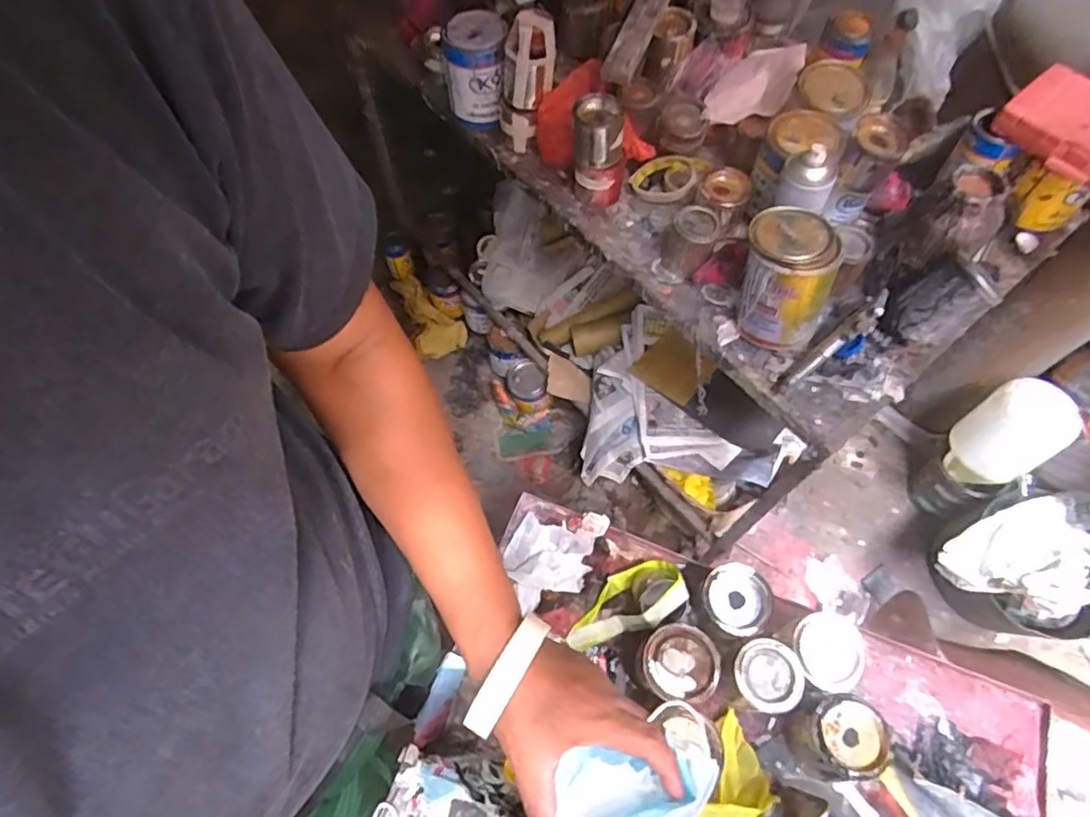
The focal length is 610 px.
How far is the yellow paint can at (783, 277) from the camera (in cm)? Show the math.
Edges: (788, 206), (788, 349)
Actual size ~ 18.2 cm
Apparent size = 349 - 206 = 143 px
Distance from the camera = focal length * actual size / apparent size = 610 * 18.2 / 143 = 77.6 cm
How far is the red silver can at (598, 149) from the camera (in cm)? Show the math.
Edges: (598, 92), (598, 206)
Actual size ~ 16.8 cm
Apparent size = 206 - 92 = 114 px
Distance from the camera = focal length * actual size / apparent size = 610 * 16.8 / 114 = 89.9 cm
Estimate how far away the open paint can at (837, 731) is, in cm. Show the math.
Edges: (783, 735), (891, 735)
Actual size ~ 10.6 cm
Apparent size = 891 - 783 = 108 px
Distance from the camera = focal length * actual size / apparent size = 610 * 10.6 / 108 = 59.9 cm
